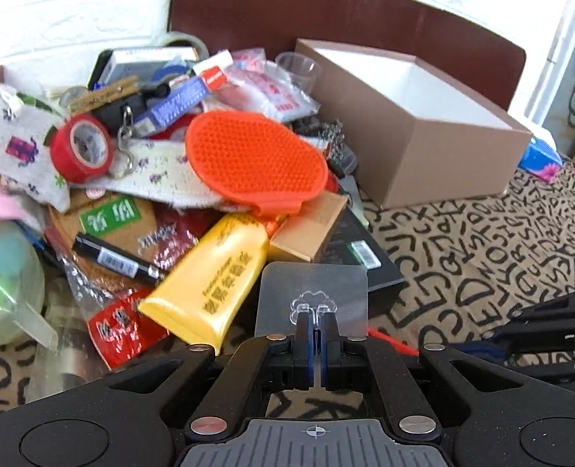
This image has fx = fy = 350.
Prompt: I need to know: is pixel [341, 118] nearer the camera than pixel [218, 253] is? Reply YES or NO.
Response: NO

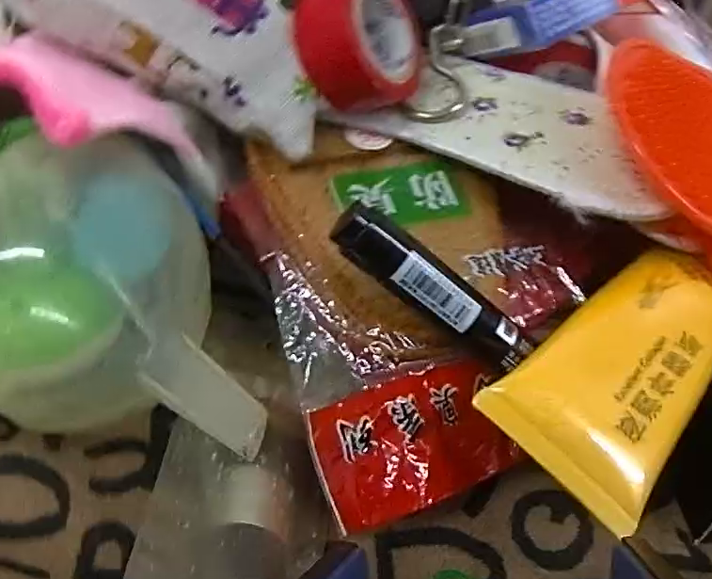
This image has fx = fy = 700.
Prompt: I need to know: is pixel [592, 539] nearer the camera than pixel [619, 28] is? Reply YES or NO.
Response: YES

